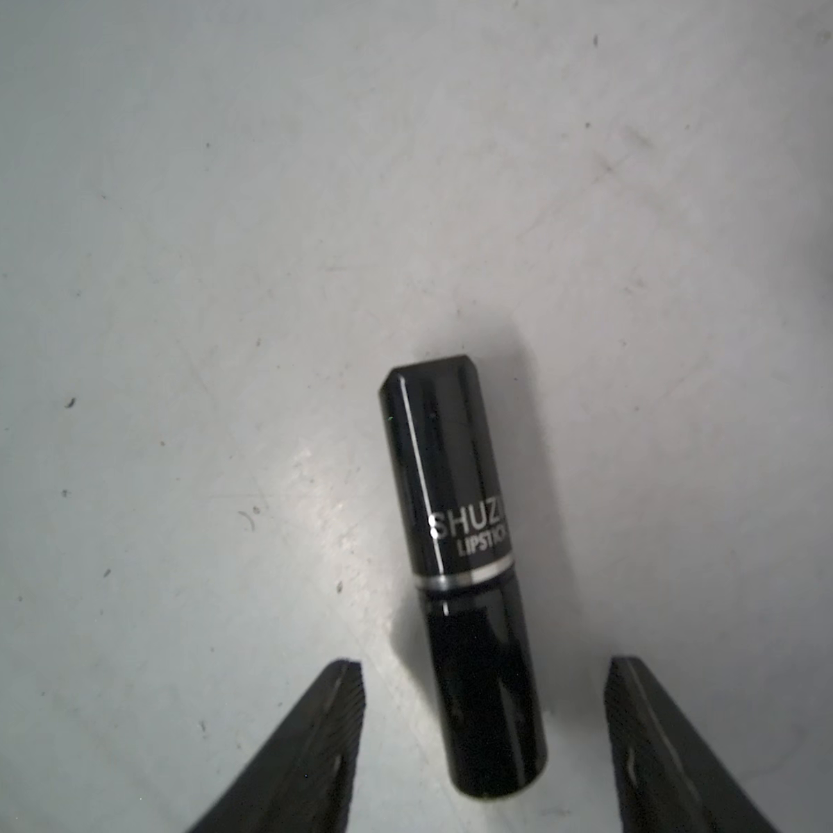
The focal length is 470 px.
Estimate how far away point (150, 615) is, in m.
0.12
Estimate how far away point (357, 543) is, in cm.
10.9
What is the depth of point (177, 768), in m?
0.12
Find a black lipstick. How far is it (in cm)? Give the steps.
Position in the image: (454, 513)
Opposite edges: (418, 587), (513, 570)
Size in pixels = sqrt((513 - 418)**2 + (587 - 570)**2) = 97 px
Actual size ~ 1.9 cm
Distance = focal length * actual size / size in pixels = 470 * 1.9 / 97 = 9.2 cm
